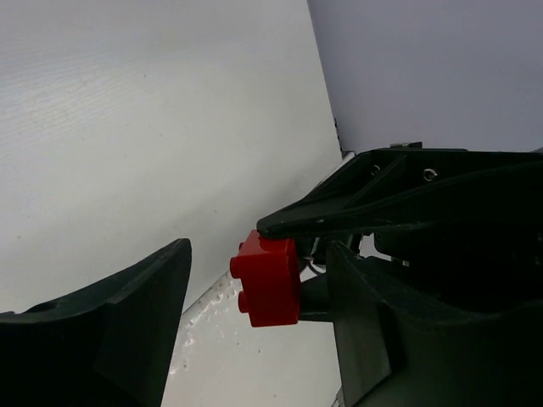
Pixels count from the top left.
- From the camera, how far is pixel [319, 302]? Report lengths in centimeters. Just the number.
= 14.4
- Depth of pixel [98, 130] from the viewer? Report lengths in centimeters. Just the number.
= 34.5
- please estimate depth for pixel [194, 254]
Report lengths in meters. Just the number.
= 0.452
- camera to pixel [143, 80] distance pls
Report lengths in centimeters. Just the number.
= 37.9
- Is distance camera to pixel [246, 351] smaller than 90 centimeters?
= yes
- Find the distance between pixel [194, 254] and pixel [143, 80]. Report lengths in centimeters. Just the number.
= 22.7
